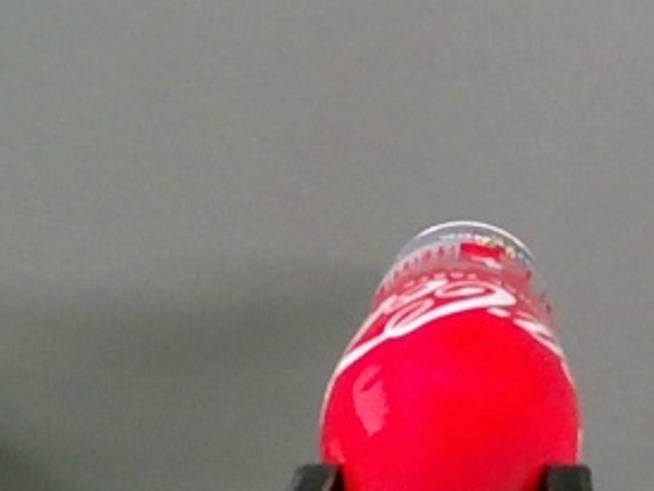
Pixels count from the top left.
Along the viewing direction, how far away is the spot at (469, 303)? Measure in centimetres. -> 19
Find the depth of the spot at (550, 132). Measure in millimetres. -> 478
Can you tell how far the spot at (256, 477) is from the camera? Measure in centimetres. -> 54
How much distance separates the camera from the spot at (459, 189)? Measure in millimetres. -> 490
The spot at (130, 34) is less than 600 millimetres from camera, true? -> yes
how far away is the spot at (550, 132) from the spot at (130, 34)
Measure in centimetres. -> 22
